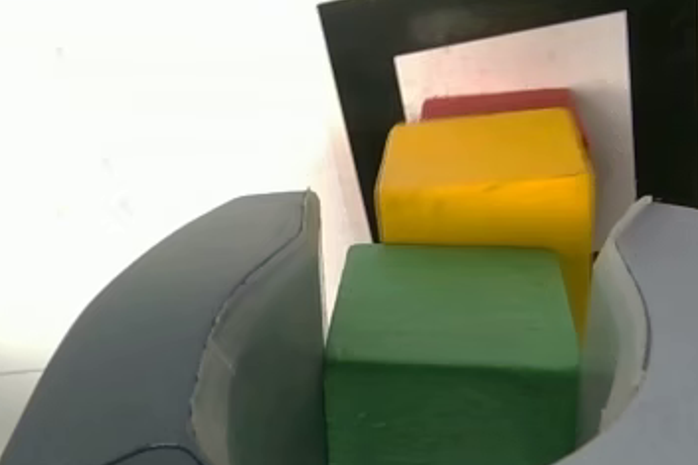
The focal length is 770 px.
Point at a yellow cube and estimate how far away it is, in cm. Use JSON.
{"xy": [495, 179], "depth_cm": 14.9}
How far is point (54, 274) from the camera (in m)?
0.273
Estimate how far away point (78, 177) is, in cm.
25.1
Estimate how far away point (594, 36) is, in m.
0.204
